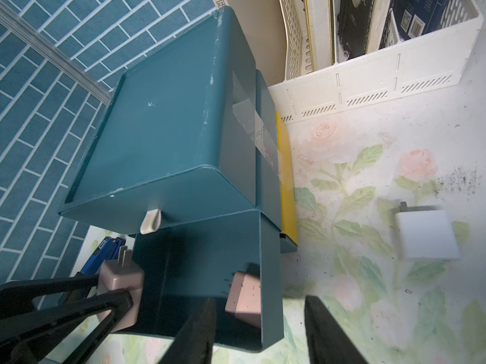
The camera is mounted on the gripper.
1. My fingers vs the white plug located at (426, 234): how far apart, left to right?
From here, 19.4 cm to the right.
2. How far in front of the tool tip does the white plug located at (426, 234) sit along the gripper's axis, ignoring sideways offset?
Approximately 12.2 cm.
